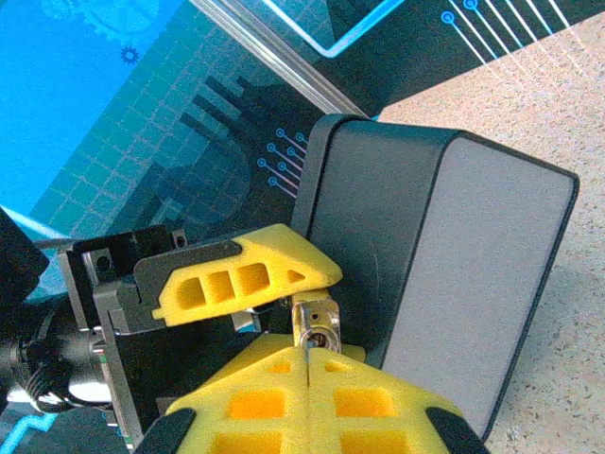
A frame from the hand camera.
Tell me the distance between the camera and pixel x=291, y=372.

That's 7.7 cm.

Please give distance of pixel x=234, y=129 from pixel x=94, y=139.

Around 24.6 cm.

What is the depth value of pixel x=234, y=129?

About 71.8 cm from the camera.

From where this photo was taken, how far away is pixel x=577, y=332?

23.9 cm or so.

depth of pixel x=112, y=17

Estimated at 63.0 cm.

Give me the range from the camera to pixel x=282, y=190.

That's 76.3 cm.

What is the distance between the camera and pixel x=49, y=341?

Approximately 15.8 cm.

Depth reading at pixel x=94, y=139?

Roughly 62.6 cm.

